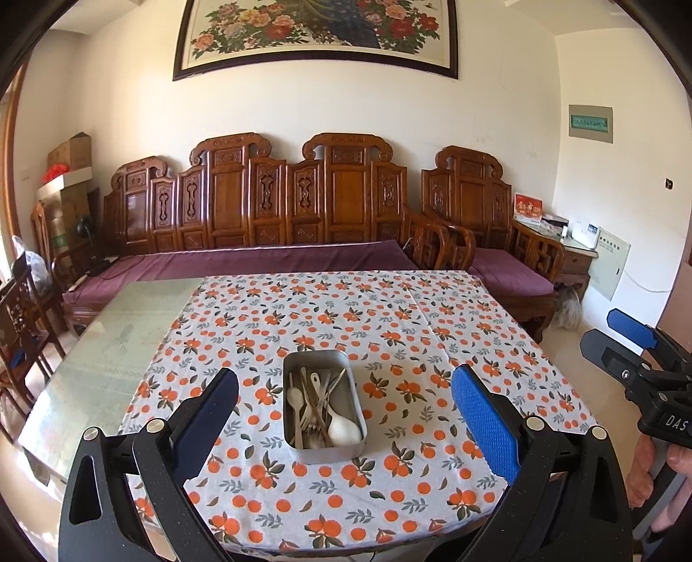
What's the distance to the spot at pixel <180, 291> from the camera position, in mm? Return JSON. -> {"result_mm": 767}
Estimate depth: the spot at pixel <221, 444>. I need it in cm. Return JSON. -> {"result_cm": 35.3}
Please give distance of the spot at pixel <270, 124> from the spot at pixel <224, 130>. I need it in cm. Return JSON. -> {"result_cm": 28.5}
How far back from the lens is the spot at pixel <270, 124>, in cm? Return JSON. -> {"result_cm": 126.7}
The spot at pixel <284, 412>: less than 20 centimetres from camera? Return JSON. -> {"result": false}
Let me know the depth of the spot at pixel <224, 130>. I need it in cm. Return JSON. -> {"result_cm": 124.3}
